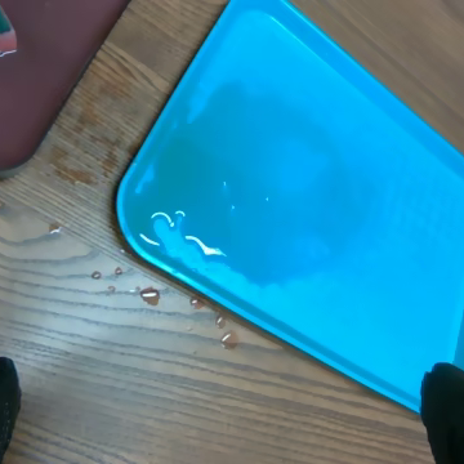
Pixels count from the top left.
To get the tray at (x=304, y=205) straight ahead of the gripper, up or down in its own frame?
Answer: Down.
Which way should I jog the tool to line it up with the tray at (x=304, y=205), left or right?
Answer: Right.
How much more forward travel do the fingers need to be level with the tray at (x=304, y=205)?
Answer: About 11.8 in.
